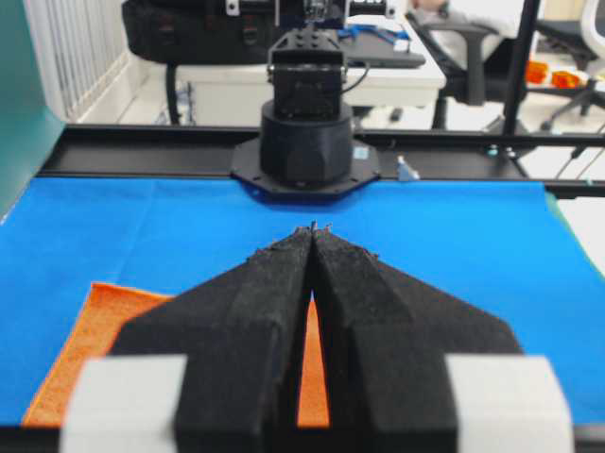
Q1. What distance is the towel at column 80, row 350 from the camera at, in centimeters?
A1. 52.7 cm

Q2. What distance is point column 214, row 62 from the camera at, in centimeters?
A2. 138.3 cm

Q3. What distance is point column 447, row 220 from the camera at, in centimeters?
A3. 73.2 cm

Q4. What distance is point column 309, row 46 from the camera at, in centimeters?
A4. 72.0 cm

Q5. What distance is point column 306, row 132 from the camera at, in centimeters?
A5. 73.8 cm

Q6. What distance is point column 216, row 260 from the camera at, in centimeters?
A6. 65.4 cm

